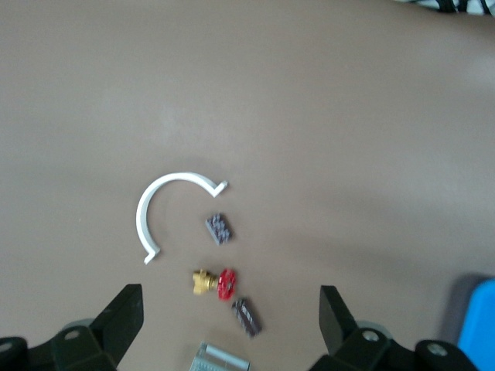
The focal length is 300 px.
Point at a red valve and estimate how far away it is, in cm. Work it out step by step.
Pixel: (226, 286)
Edges: (226, 269), (226, 300)
Apparent size = 300 - 269 = 31 px
Physical size ≈ 5.0 cm
Distance = focal length × physical size / apparent size = 300 × 5.0 / 31 = 48.4 cm
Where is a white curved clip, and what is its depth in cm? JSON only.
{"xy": [195, 178], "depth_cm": 50.9}
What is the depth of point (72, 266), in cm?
56.8
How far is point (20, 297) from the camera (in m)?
0.585
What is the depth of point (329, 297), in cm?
13.5
